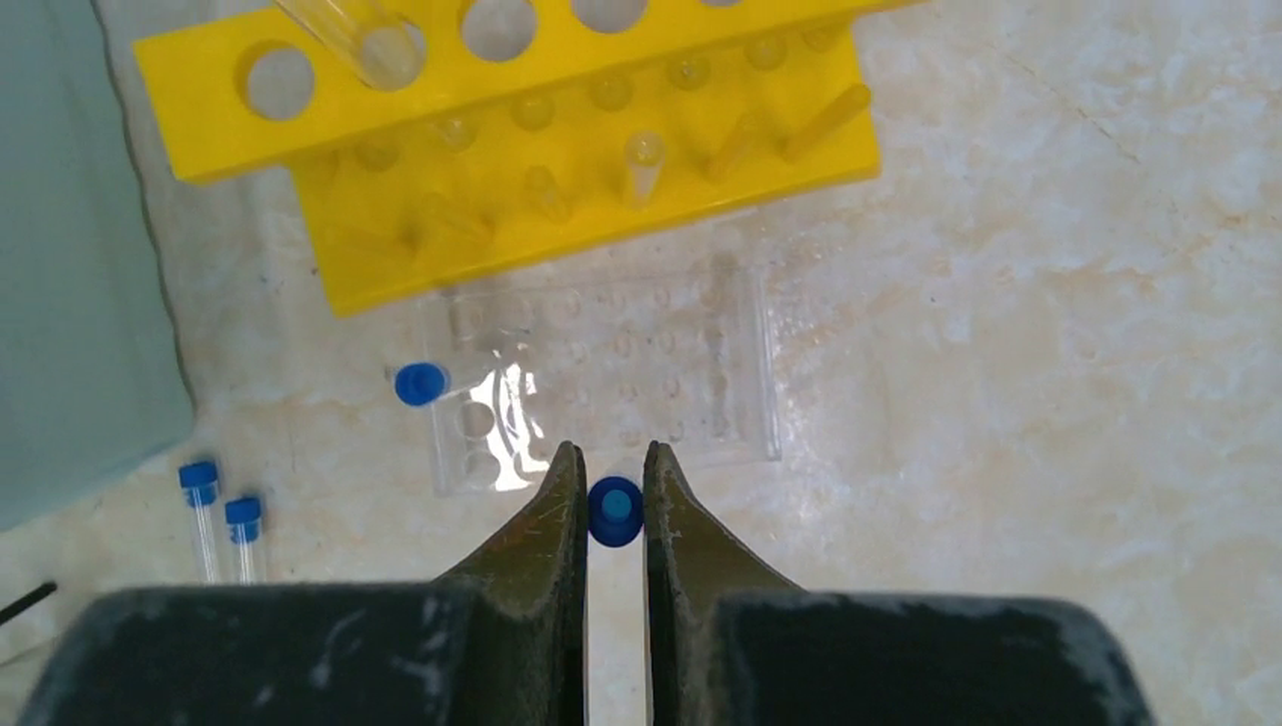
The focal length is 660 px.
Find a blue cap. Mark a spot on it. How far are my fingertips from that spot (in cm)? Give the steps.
Where the fingertips would meet: pixel (623, 457), depth ≈ 14.9 cm
Blue cap: pixel (421, 378), depth ≈ 19.2 cm
Ahead = object depth − fingertip depth = 19.2 − 14.9 = 4.3 cm
Right of the fingertips ≈ -6.1 cm
Down from the fingertips ≈ -1.7 cm
Distance = √(ahead² + right² + down²) = √(4.3² + (-6.1)² + (-1.7)²) = 7.7 cm
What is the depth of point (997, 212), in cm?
28.0
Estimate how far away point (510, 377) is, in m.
0.278
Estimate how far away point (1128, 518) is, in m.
0.293
